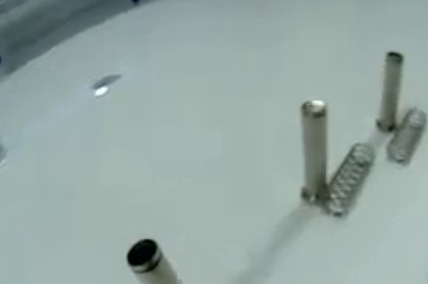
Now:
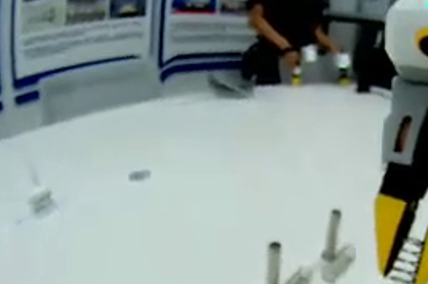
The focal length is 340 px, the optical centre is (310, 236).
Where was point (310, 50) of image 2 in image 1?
out of view
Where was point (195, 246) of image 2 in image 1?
[184, 144]
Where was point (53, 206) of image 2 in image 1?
[1, 153]
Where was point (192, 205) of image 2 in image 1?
[175, 93]
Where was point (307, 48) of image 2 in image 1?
out of view
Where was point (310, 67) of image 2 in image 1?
out of view
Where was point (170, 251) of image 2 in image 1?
[147, 160]
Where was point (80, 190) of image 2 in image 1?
[36, 122]
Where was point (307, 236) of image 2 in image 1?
[348, 104]
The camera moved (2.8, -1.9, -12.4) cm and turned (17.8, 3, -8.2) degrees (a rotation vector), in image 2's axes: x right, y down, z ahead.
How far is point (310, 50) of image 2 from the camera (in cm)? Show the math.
In image 1: out of view, so can't triangulate
Depth ≈ 141.5 cm
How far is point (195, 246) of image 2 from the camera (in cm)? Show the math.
In image 1: (184, 144)
Lens distortion: too large to triangulate
Depth ≈ 35.8 cm
